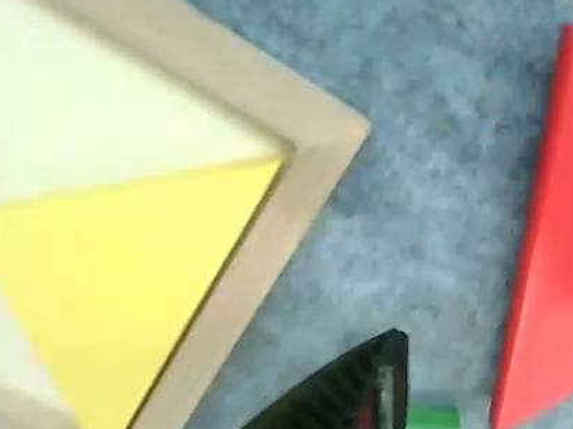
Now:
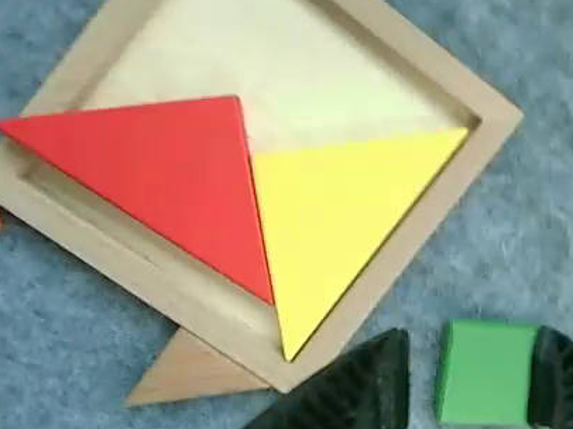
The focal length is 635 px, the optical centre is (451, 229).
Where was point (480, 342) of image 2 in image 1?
out of view
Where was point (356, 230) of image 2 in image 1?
[142, 314]
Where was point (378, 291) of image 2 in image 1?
[197, 383]
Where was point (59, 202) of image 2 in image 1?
out of view
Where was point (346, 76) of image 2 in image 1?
[74, 84]
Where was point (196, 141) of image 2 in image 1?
out of view
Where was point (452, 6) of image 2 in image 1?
out of view
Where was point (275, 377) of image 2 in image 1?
out of view
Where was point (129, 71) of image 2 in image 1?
out of view
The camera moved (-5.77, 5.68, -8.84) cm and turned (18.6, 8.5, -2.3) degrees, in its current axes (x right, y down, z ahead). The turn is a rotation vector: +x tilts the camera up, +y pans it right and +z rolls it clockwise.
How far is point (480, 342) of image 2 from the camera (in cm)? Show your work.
Same point in image 1: out of view, so can't triangulate
Depth ~ 21.1 cm
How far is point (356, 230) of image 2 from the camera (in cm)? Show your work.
Same point in image 1: (142, 314)
Lens distortion: small
Without the rotation = (142, 314) rotated by (-18.6, -8.5, 2.3) degrees = (-37, 545)
Parallax in x = -37 - 356 = -393 px
Pixels from centre = -37 - 451 = -488 px
Depth = (focal length * move right - pixels from centre * move ahead) / parallax = (635 * (-5.77) - (-488) * (-8.84)) / (-393) = (-3663.95 - 4313.92) / (-393) = -7977.87 / (-393) = 20.3 cm
